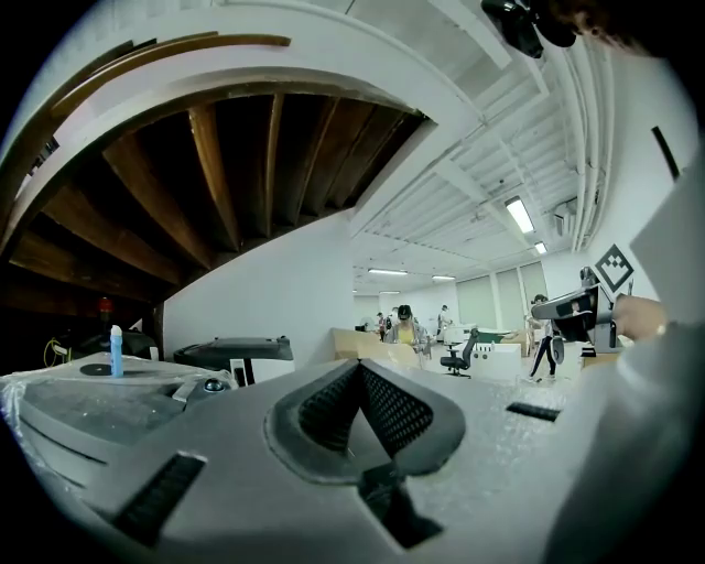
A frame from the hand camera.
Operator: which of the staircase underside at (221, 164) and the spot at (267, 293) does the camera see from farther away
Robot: the spot at (267, 293)
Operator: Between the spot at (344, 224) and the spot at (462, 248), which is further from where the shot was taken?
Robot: the spot at (462, 248)
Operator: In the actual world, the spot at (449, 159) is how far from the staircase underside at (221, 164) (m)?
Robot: 1.79 metres
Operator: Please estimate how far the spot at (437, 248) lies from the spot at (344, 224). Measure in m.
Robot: 2.48 metres
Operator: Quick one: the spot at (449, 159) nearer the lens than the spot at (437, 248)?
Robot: yes
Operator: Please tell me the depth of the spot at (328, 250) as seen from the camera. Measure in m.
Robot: 1.69 metres
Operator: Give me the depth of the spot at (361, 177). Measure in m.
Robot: 1.49 metres
